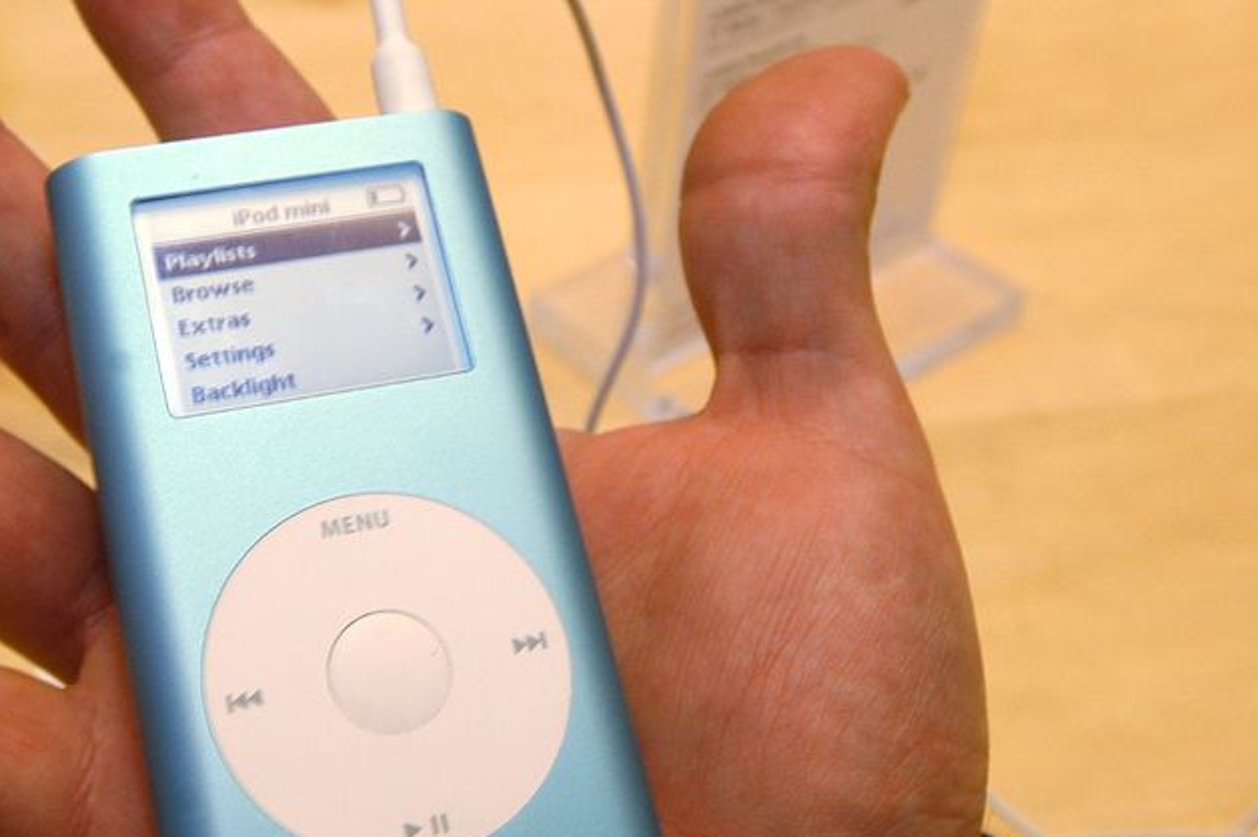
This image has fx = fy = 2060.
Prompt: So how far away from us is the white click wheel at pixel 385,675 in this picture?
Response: 0.219 m.

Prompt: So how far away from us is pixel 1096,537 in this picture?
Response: 0.291 m.

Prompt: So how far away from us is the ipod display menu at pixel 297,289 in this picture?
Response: 0.241 m.

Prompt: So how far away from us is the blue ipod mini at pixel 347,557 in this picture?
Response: 0.224 m.

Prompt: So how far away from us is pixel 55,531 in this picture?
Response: 0.249 m.

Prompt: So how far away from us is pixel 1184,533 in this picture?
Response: 0.291 m.

